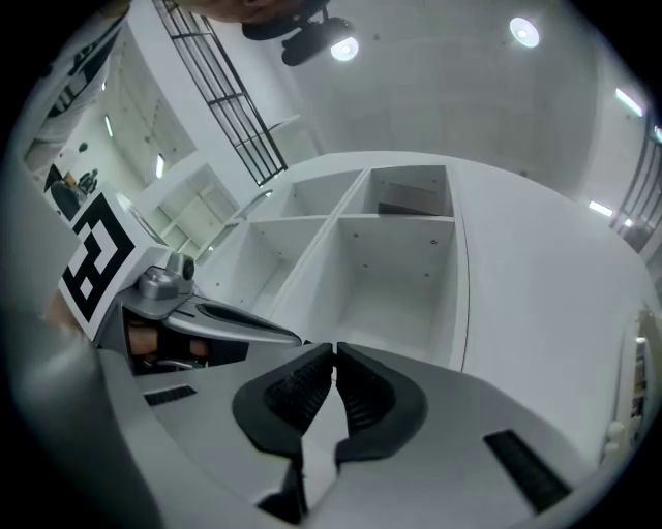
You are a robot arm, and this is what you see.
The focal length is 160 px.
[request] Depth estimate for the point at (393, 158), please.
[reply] about 142.5cm
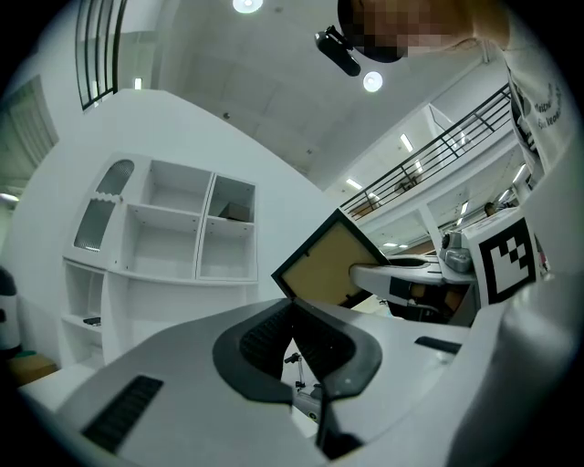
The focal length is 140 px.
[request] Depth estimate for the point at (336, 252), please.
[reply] about 18.0cm
